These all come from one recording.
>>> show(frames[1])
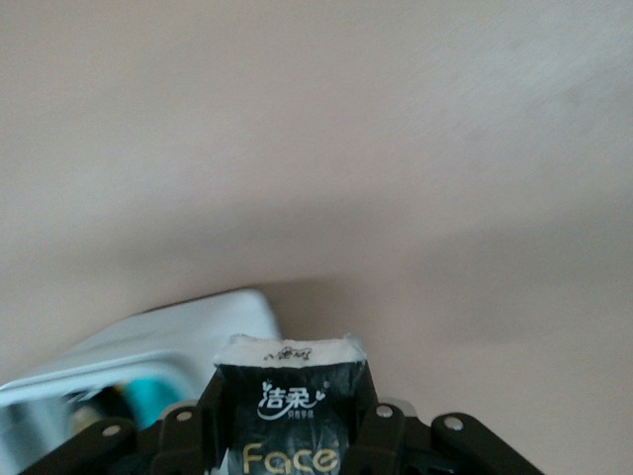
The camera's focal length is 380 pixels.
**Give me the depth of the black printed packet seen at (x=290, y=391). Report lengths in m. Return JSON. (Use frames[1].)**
{"result_m": 0.128}

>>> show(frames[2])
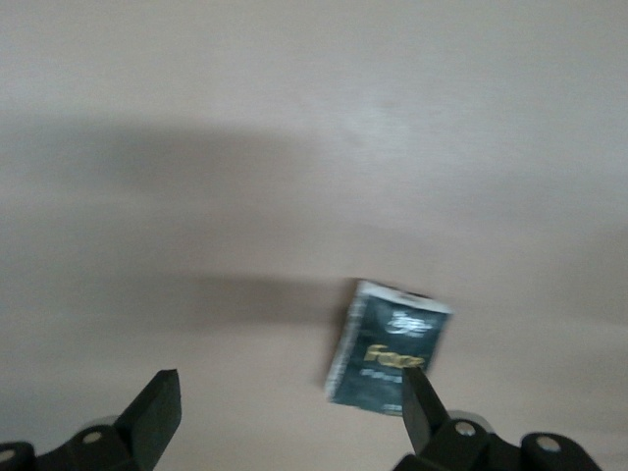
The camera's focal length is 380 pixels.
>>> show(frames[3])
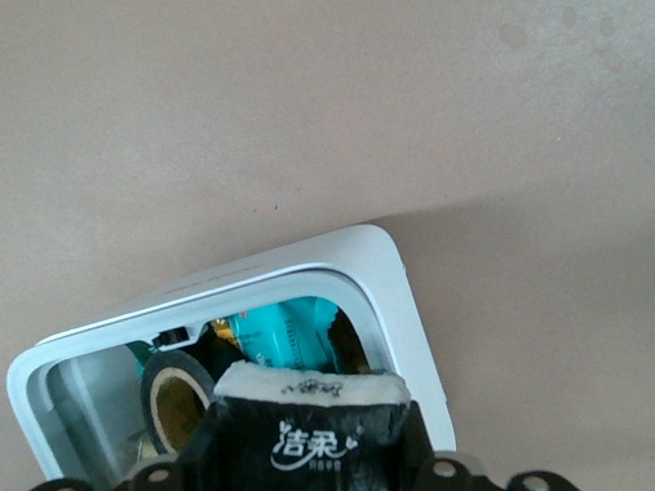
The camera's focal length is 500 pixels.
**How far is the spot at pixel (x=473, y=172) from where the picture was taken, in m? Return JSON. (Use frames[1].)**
{"result_m": 0.252}

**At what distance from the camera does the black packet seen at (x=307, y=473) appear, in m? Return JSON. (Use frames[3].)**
{"result_m": 0.129}

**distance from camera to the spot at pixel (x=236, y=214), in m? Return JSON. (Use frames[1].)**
{"result_m": 0.294}

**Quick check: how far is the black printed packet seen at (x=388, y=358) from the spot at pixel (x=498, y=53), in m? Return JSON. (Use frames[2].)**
{"result_m": 0.180}

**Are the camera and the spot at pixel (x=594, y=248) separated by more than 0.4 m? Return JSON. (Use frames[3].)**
{"result": false}

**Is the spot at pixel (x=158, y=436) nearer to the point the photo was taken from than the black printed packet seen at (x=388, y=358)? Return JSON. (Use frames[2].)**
{"result": true}

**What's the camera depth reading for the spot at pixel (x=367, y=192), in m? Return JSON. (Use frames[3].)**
{"result_m": 0.274}

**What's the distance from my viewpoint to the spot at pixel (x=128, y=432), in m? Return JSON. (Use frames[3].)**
{"result_m": 0.239}

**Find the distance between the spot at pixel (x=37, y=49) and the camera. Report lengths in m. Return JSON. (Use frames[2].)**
{"result_m": 0.187}

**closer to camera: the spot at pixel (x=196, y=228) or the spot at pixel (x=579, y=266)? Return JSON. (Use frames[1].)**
{"result": "spot at pixel (x=579, y=266)"}

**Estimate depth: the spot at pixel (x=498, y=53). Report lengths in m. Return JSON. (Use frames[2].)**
{"result_m": 0.205}

